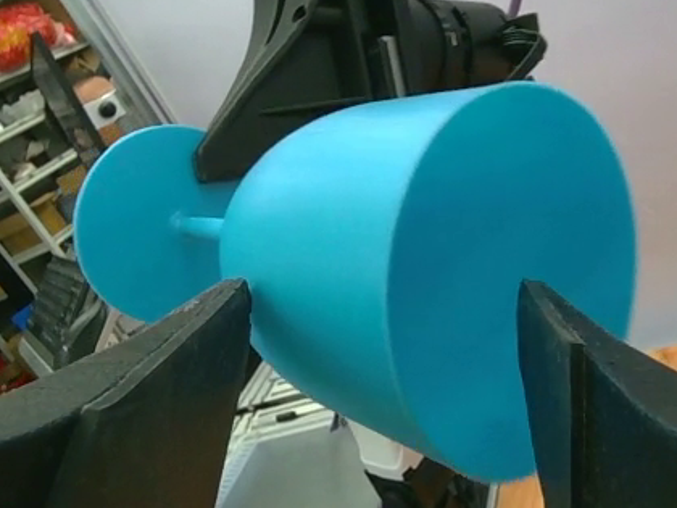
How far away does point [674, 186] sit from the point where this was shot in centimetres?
78.7
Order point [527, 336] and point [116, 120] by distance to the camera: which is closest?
point [527, 336]
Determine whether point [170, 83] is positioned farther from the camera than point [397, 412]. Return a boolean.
True
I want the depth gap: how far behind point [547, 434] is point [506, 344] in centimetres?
3.3
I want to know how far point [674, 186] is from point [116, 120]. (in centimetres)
72.4
